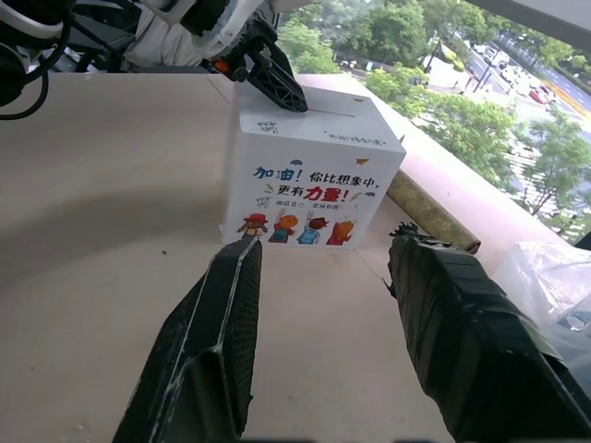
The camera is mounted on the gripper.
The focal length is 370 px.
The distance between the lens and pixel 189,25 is 30 centimetres.
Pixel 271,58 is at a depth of 34 centimetres.
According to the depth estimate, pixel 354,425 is 30 centimetres from the camera.
